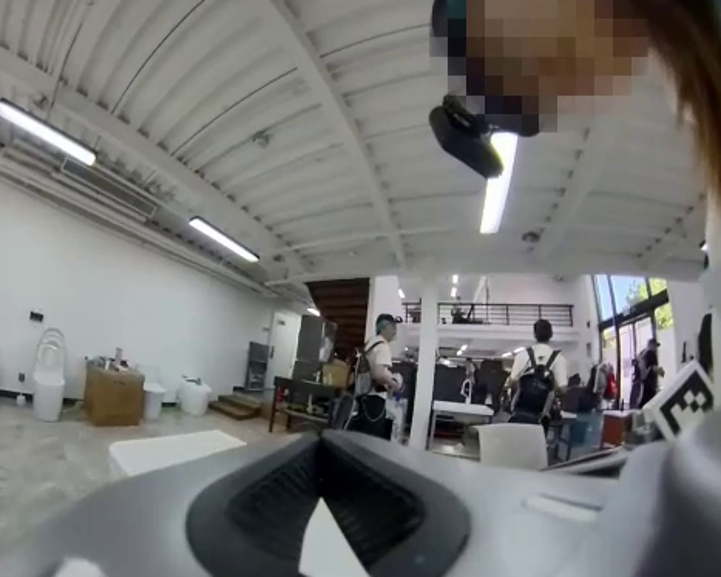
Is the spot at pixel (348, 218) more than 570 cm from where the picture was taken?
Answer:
no
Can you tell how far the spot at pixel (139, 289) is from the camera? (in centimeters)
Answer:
240.9 cm
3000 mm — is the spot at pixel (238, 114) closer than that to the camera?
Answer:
yes
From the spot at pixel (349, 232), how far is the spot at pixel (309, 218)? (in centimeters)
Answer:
55.9 cm
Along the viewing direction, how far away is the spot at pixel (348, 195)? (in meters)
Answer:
2.429 m
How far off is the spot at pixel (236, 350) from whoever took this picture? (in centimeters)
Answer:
408.1 cm
